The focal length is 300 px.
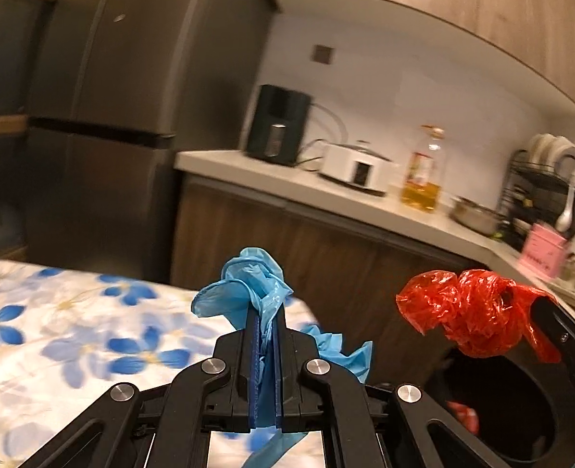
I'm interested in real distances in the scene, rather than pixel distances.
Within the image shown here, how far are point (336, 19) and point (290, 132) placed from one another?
0.649 metres

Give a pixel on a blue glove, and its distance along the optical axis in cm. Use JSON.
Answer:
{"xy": [251, 283], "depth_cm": 12.1}

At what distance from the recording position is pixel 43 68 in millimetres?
669

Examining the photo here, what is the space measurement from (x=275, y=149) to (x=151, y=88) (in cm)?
51.1

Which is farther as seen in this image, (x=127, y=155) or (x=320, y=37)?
(x=320, y=37)

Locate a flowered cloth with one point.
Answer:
(6,331)

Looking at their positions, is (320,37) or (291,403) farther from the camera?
(320,37)

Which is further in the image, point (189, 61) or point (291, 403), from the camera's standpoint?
point (189, 61)

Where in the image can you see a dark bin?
[510, 409]

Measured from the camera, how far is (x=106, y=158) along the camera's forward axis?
28.25 inches

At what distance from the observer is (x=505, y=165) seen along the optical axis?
1154 millimetres

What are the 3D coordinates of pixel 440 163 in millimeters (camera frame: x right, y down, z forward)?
(611, -277, 1033)

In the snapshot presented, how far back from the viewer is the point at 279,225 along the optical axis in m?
0.836

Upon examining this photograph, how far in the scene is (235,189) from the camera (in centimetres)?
82.8

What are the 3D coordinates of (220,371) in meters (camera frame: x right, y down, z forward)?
(-0.018, 0.038, 0.072)

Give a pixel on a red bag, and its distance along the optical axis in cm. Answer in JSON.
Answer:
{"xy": [471, 312], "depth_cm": 15.9}

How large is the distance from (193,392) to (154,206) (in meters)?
0.804

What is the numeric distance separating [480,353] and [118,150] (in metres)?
0.875

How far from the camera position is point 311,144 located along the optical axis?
1201 mm

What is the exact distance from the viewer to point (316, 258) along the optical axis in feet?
2.769

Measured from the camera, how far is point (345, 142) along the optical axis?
1.247 meters
